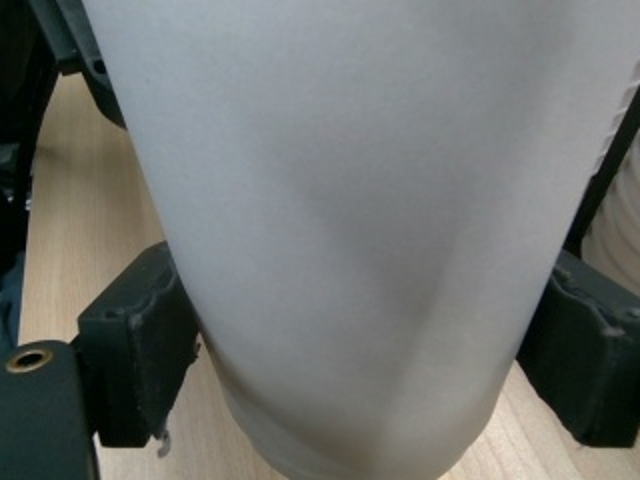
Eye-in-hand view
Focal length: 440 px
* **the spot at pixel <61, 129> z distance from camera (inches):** 13.9
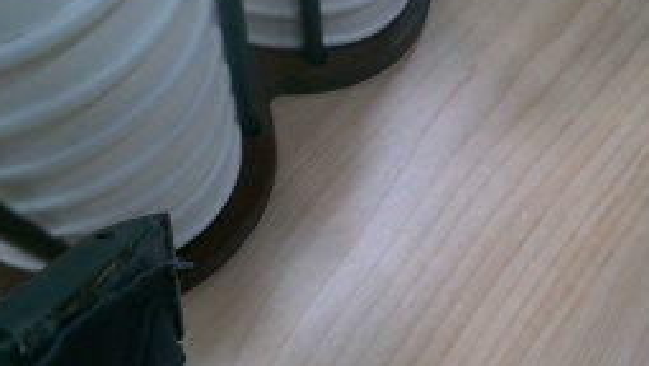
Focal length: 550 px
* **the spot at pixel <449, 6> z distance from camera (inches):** 9.1
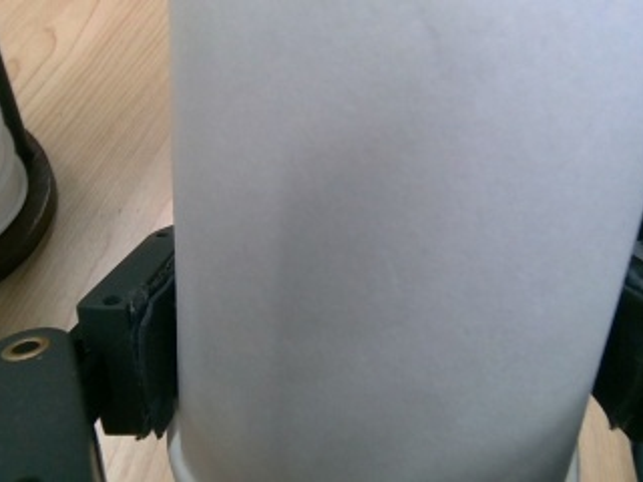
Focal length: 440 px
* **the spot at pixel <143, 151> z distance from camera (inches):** 8.9
